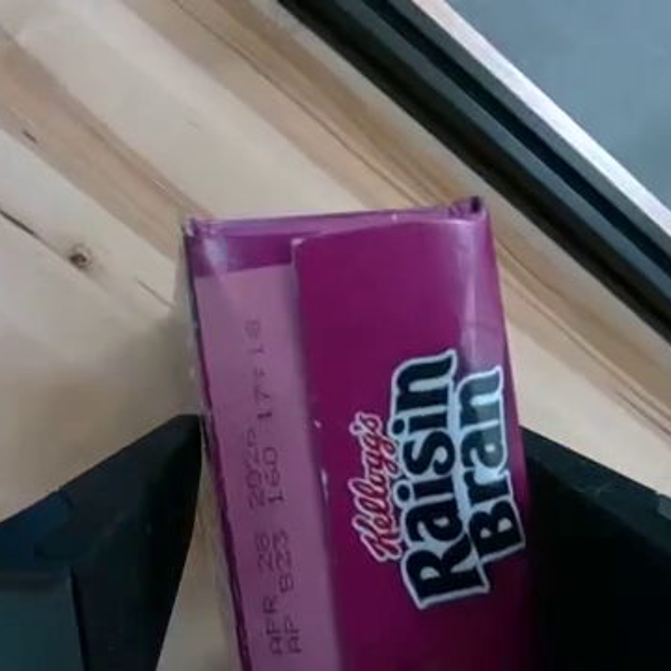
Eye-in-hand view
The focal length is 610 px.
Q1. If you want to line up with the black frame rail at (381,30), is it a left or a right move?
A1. Right

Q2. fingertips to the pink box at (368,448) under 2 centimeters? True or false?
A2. False

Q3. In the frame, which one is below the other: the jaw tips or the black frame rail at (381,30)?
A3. The jaw tips

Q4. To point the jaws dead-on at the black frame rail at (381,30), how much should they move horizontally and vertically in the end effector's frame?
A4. Right: 0.8 inches, up: 3.4 inches

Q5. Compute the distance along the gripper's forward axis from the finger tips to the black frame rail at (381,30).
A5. Roughly 5.4 inches

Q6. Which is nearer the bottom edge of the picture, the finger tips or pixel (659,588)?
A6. Pixel (659,588)

